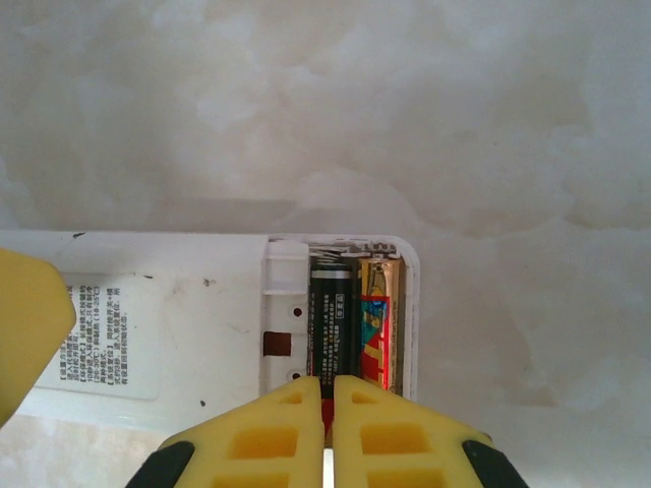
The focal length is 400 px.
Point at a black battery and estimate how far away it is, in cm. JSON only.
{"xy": [331, 279], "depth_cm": 9.3}
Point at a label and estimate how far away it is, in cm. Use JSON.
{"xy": [107, 356], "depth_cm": 10.3}
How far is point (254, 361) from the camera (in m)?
0.095
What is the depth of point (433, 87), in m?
0.102
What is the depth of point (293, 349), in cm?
9.5
